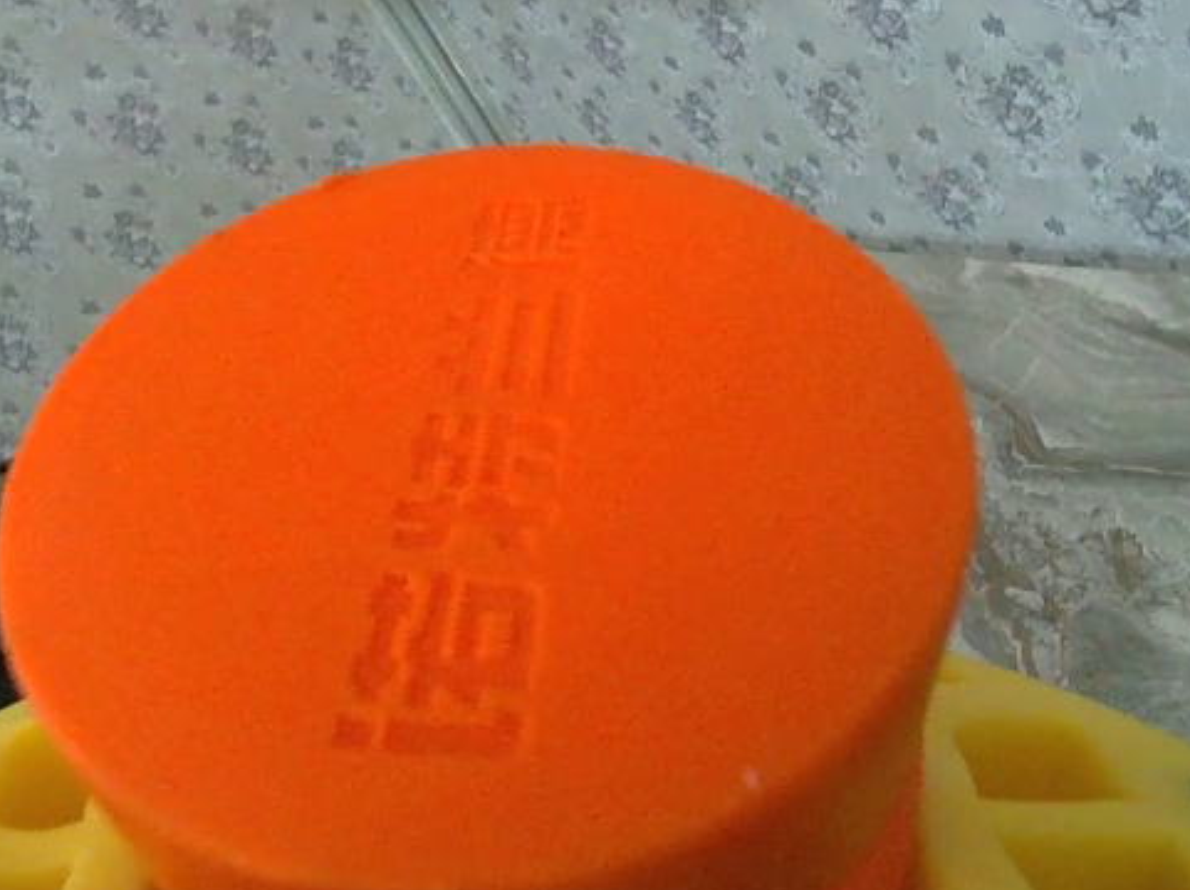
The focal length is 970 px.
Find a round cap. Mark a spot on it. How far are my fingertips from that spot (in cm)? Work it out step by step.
Where the fingertips would meet: pixel (543, 680), depth ≈ 9.3 cm
Round cap: pixel (488, 535), depth ≈ 5.0 cm
Forward = object depth − fingertip depth = 5.0 − 9.3 = -4.3 cm
Right of the fingertips ≈ -0.3 cm
Down from the fingertips ≈ -2.4 cm
Distance = √(forward² + right² + down²) = √((-4.3)² + (-0.3)² + (-2.4)²) = 4.9 cm
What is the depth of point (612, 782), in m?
0.04
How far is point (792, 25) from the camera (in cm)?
57.4
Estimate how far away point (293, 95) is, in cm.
79.8
